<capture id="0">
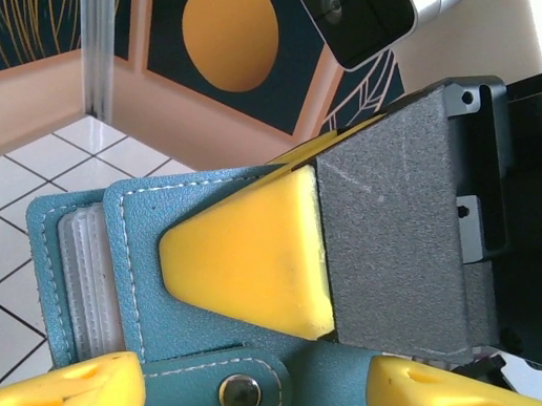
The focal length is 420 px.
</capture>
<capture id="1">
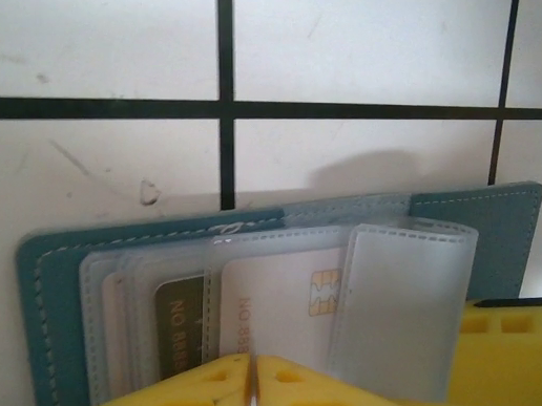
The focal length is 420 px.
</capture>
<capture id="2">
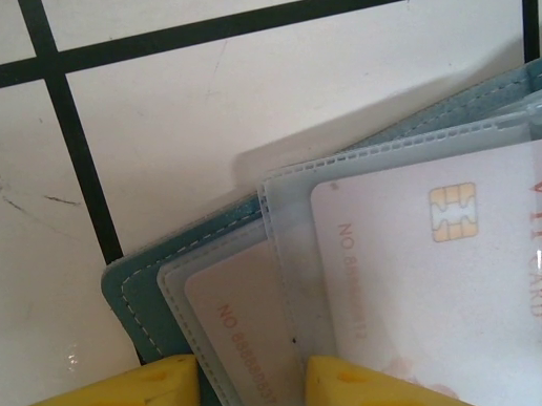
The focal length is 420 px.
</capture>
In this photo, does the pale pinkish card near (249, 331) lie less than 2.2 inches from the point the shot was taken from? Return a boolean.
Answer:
false
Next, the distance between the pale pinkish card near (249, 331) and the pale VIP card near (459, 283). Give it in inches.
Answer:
The distance from the pale pinkish card near (249, 331) to the pale VIP card near (459, 283) is 1.8 inches.
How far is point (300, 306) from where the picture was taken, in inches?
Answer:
The scene depth at point (300, 306) is 3.4 inches.
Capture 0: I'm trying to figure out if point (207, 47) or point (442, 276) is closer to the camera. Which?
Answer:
Of point (207, 47) and point (442, 276), the one in front from the camera's view is point (442, 276).
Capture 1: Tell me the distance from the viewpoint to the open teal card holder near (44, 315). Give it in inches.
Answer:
The range from the camera to the open teal card holder near (44, 315) is 3.0 inches.
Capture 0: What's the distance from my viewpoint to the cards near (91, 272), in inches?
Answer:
Looking through the camera, the cards near (91, 272) are about 3.6 inches away.
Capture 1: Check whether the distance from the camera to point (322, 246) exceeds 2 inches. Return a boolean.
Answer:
true
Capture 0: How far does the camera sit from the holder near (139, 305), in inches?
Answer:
The range from the camera to the holder near (139, 305) is 3.6 inches.
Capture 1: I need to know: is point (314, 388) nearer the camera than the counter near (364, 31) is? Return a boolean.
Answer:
true
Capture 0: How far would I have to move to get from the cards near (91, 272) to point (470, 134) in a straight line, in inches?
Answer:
The estimated distance from point (470, 134) to the cards near (91, 272) is 3.7 inches.
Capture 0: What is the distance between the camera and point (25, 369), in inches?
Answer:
The camera sees point (25, 369) at a depth of 16.3 inches.
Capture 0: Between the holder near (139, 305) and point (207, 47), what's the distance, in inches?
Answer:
Straight-line distance, the holder near (139, 305) to point (207, 47): 27.3 inches.
